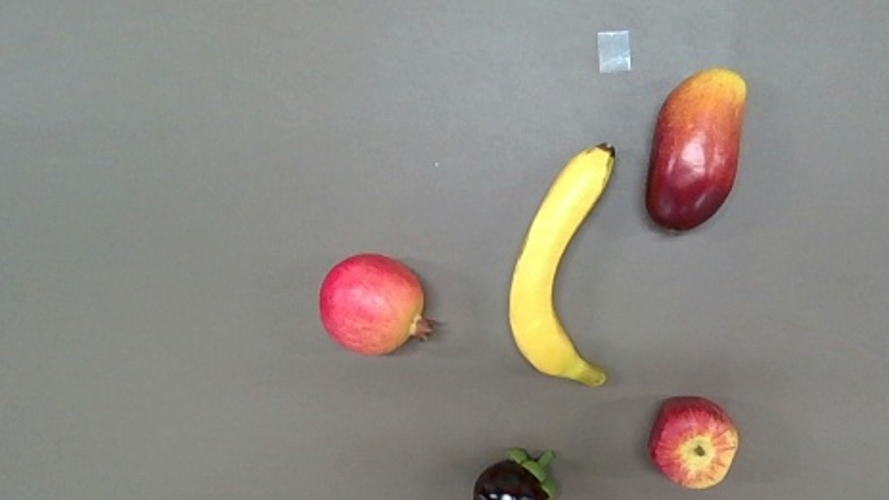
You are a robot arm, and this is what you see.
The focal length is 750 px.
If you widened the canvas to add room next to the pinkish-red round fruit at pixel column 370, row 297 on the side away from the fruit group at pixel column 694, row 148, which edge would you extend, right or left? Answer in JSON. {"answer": "left"}
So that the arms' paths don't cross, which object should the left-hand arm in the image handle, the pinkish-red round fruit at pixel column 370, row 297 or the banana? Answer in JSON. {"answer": "the pinkish-red round fruit"}
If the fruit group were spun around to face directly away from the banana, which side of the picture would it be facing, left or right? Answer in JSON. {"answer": "right"}
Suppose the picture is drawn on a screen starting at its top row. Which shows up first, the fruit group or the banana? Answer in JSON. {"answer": "the fruit group"}
